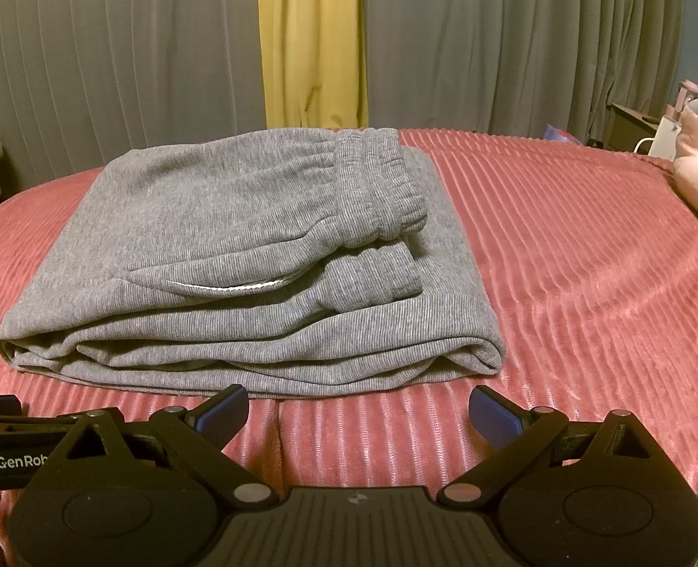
**Tell me the distance from the viewpoint to the spot at x=481, y=46. (in inches)**
35.6 in

**Depth comparison between the spot at x=189, y=470 and the spot at x=224, y=13: which is farther?**
the spot at x=224, y=13

**The spot at x=418, y=300 — depth, in inches?**
7.0 in

**The spot at x=253, y=421 and the spot at x=301, y=19: which one is nearer to the camera?**
the spot at x=253, y=421

**How far away from the viewer does the spot at x=472, y=110 sit, in inches?**
40.9 in

**Can you measure the spot at x=418, y=300 to the spot at x=253, y=421, in inches?**
4.3 in

